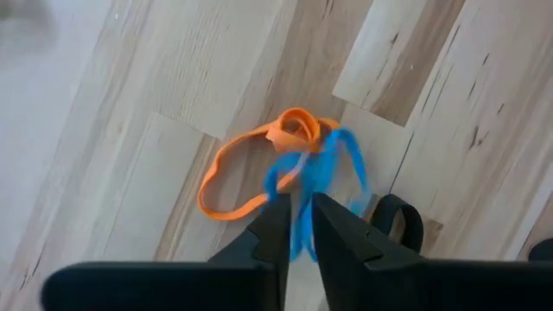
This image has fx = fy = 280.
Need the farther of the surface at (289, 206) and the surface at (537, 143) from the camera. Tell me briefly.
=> Looks like the surface at (537, 143).
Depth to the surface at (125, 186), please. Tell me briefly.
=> About 16.1 centimeters from the camera.
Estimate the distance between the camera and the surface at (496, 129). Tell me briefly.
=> About 15.0 centimeters from the camera.
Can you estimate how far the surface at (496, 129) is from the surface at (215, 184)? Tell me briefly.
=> Roughly 15.6 centimeters in a straight line.
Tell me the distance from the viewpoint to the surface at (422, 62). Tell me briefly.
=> 14.9 centimeters from the camera.
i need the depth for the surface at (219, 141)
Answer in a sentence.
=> The surface at (219, 141) sits about 15.7 centimeters away.
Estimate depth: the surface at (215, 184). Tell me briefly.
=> 15.7 centimeters, roughly.
